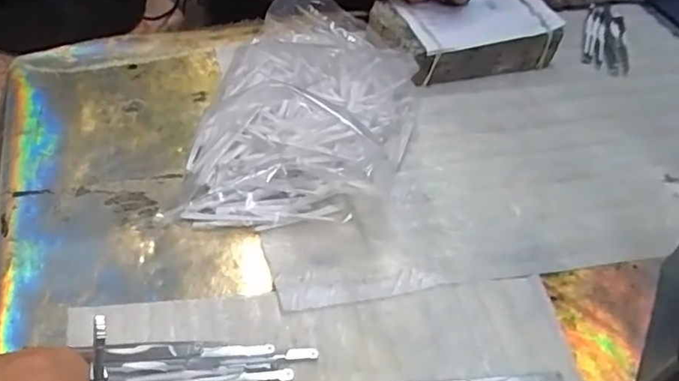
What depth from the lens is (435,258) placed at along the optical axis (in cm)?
40.9

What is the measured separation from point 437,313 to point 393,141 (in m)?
0.147

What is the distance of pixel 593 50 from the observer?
634 mm

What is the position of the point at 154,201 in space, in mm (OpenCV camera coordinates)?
(-146, 8, 417)

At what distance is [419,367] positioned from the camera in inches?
13.90

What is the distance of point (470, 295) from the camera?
39.7 cm

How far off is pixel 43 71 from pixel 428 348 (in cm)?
43.4

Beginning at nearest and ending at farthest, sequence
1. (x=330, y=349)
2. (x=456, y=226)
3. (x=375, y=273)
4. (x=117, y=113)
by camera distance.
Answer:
(x=330, y=349)
(x=375, y=273)
(x=456, y=226)
(x=117, y=113)

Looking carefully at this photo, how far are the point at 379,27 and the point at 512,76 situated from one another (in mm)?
138

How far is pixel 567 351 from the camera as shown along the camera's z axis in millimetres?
383

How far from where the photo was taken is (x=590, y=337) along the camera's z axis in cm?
39.5

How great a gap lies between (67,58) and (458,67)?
378 millimetres

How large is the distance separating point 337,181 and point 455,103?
0.183m

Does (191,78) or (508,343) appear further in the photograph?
(191,78)

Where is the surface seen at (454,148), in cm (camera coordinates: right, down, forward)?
(9.1, -3.4, 49.9)

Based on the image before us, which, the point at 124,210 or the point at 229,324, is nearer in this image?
the point at 229,324

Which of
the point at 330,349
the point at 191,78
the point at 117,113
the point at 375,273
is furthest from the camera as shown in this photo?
the point at 191,78

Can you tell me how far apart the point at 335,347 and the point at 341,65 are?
229mm

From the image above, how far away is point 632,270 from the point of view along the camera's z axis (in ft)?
1.446

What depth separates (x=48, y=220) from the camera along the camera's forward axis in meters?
0.388

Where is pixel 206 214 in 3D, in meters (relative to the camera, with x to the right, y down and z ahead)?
(-0.101, 0.018, 0.408)

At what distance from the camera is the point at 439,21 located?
1.874 ft

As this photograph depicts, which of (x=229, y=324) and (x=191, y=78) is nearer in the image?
(x=229, y=324)
